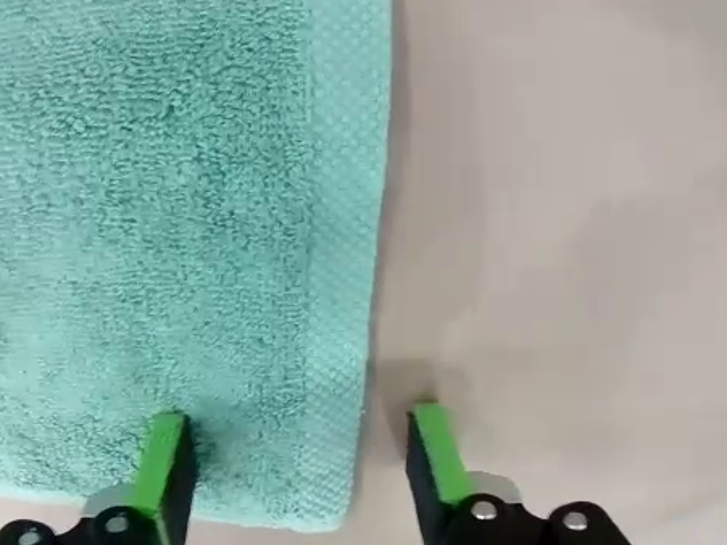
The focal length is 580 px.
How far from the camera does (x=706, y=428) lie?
0.548 ft

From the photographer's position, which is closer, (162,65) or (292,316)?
(162,65)

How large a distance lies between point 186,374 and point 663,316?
12.9cm

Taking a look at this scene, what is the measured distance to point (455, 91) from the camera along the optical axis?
0.121m

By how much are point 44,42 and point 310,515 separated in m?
0.144

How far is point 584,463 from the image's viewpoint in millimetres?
165

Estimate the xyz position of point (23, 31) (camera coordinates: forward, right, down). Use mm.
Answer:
(105, -73, -54)

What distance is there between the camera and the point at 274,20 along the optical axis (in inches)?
4.40

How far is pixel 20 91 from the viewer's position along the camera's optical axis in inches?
4.33

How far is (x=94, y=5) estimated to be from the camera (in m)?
0.106

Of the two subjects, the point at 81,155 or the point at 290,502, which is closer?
the point at 81,155

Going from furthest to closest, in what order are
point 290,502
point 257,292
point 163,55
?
point 290,502
point 257,292
point 163,55

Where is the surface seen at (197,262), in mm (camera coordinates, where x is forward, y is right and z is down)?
(130, -38, -2)

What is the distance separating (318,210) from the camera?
0.420 ft

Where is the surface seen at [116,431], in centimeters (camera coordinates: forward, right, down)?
(14.5, -6.7, 4.4)

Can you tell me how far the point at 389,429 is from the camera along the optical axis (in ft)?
0.500

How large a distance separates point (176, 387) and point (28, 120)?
75 mm

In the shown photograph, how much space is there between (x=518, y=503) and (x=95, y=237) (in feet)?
0.358

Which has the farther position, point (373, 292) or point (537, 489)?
point (537, 489)

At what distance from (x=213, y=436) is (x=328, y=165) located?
0.078 m

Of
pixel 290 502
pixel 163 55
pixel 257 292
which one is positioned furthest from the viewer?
pixel 290 502

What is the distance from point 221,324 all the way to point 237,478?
0.048 meters

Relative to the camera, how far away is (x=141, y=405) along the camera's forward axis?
0.469ft
